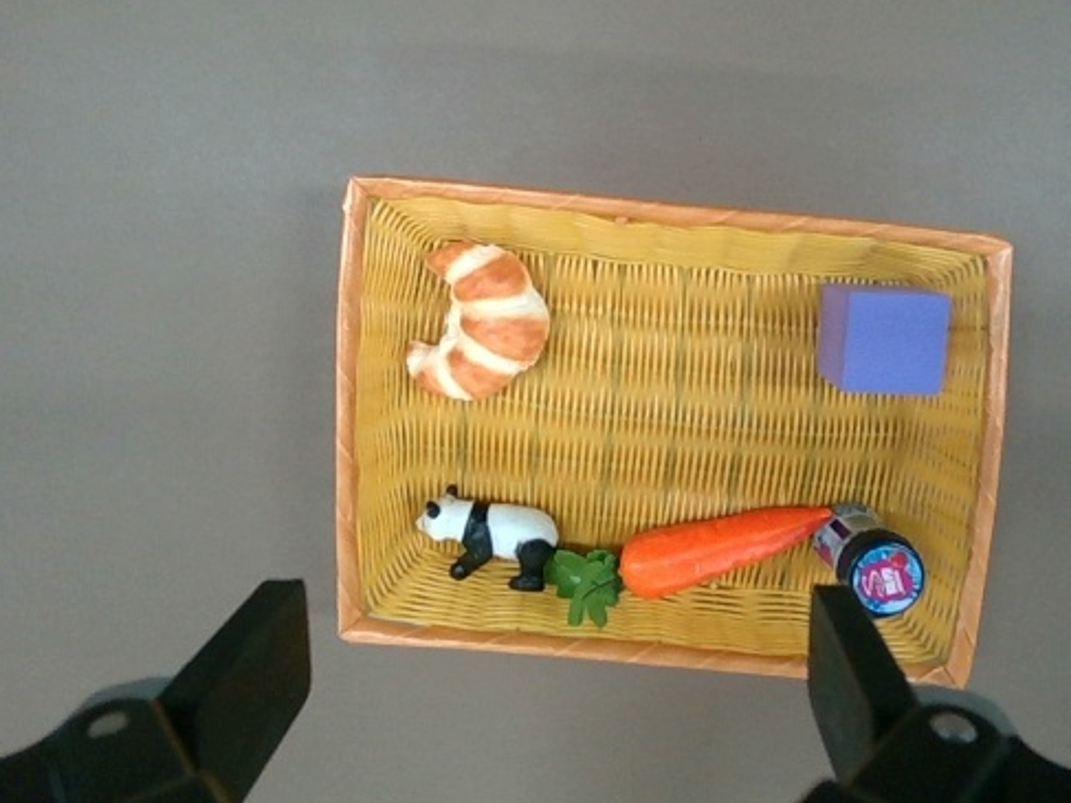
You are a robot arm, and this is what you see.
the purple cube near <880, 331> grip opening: 0.08 m
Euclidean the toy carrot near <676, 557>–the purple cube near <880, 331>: 0.19 m
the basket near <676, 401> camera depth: 0.57 m
